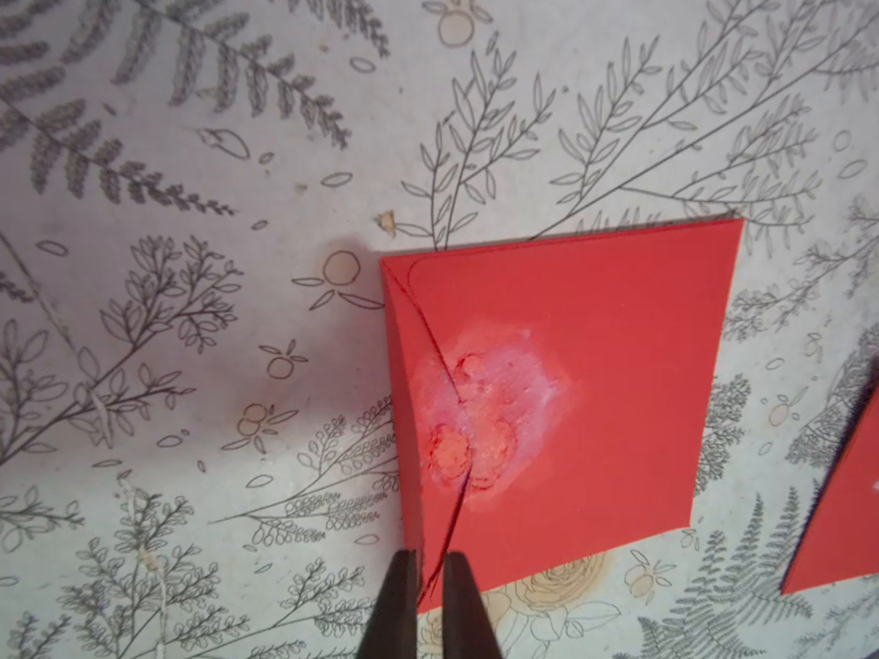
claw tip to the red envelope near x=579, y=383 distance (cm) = 6.3
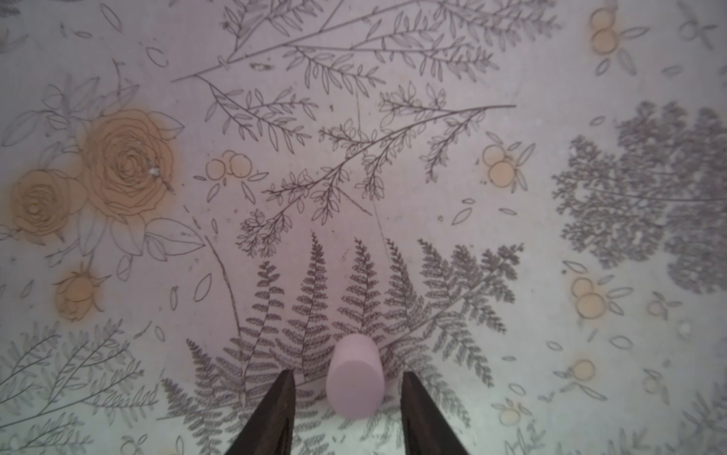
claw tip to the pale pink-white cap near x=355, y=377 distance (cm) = 1.5
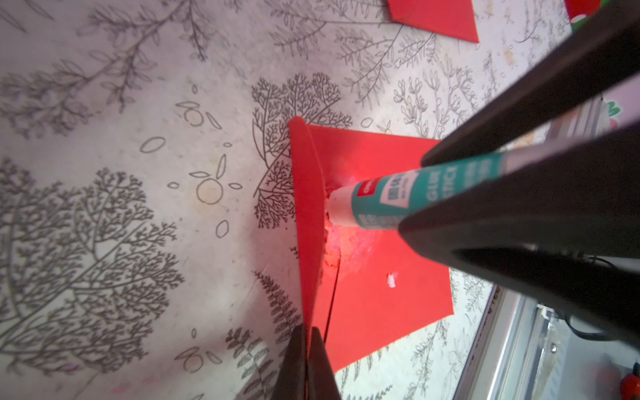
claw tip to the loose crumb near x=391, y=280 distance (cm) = 5.3
